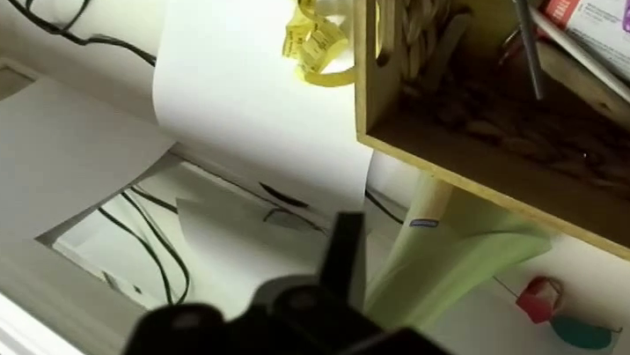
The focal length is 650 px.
**Question:** What's the camera depth reading for the point at (x=570, y=49)?
**Answer:** 43.0 centimeters

**Question:** How far is the slim whitish stick @ (x=594, y=64) from me, looking through this camera?
**Answer:** 42.6 centimeters

**Question:** Tell me how far it is between the slim whitish stick @ (x=594, y=64) and the slim dark grey stick @ (x=522, y=13).
**Answer:** 6.2 centimeters

**Question:** Could you estimate how far the point at (x=195, y=284) is from the camera?
**Answer:** 105.9 centimeters

**Question:** what is distance between the point at (x=259, y=182) and the point at (x=487, y=129)
**Answer:** 37.9 centimeters

**Question:** Looking at this photo, what's the depth of the point at (x=259, y=182)?
**Answer:** 78.7 centimeters

**Question:** depth of the slim dark grey stick @ (x=522, y=13)
**Answer:** 42.9 centimeters

